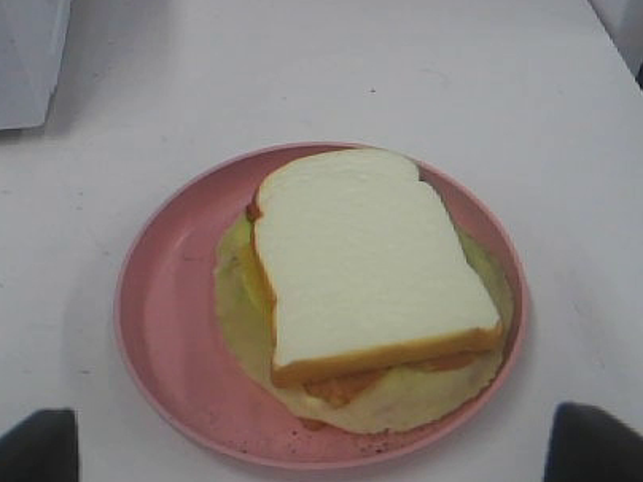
how much deeper in the frame is the surface at [215, 161] than the round pink plate at [156, 323]
Use inches.

3.7 inches

Give me the depth of the sandwich at [363, 266]. Use inches.

15.3 inches

Estimate how far the surface at [215, 161] lies from the surface at [202, 81] in the physical scene. Use inches.

3.3 inches

